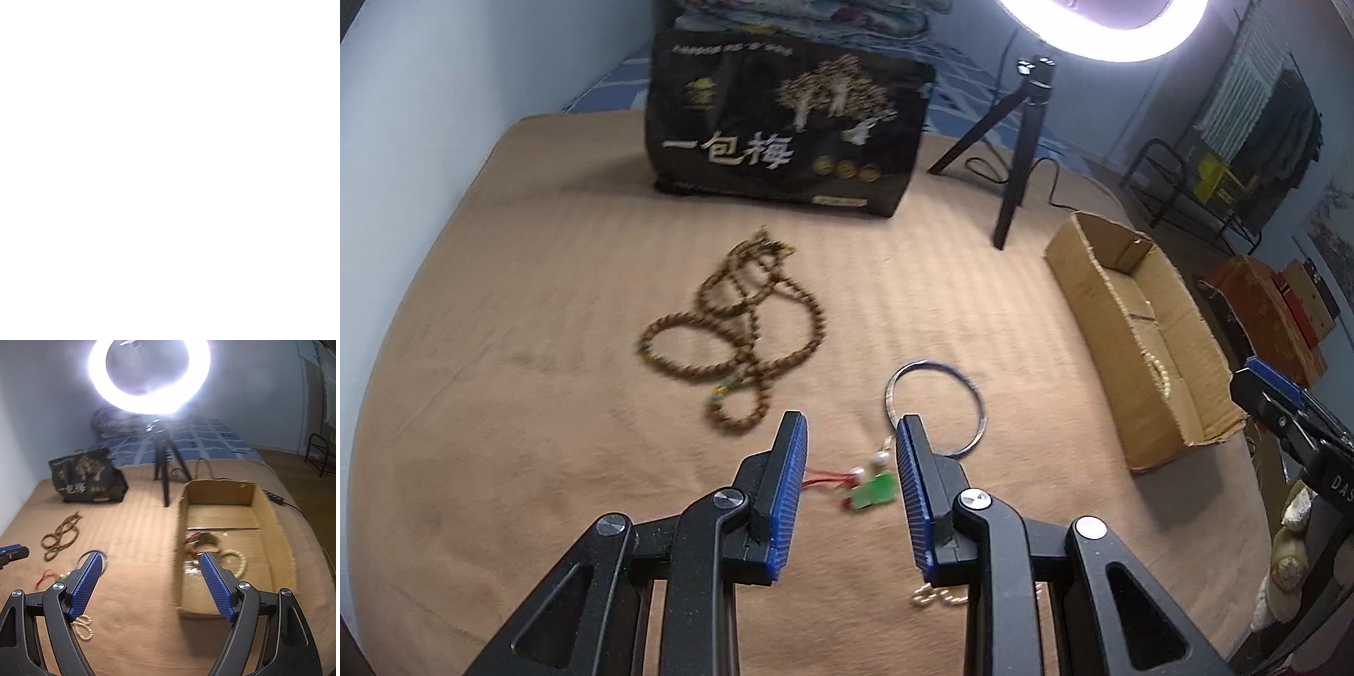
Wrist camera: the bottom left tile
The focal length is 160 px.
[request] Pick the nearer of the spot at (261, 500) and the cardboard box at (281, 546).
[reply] cardboard box at (281, 546)
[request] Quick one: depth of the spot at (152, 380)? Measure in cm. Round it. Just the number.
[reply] 25
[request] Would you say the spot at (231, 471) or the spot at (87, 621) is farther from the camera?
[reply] spot at (231, 471)
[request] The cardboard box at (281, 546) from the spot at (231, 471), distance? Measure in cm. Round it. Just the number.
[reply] 33
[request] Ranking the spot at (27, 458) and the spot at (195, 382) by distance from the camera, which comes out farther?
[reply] spot at (27, 458)
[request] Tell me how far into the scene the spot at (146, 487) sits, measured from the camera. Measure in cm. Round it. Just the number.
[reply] 46
